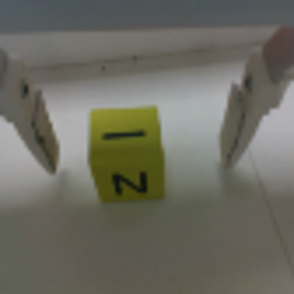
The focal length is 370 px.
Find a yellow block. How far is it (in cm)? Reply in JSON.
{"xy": [127, 152], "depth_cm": 14.9}
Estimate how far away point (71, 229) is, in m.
0.173
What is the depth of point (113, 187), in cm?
16.5
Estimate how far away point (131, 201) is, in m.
0.179
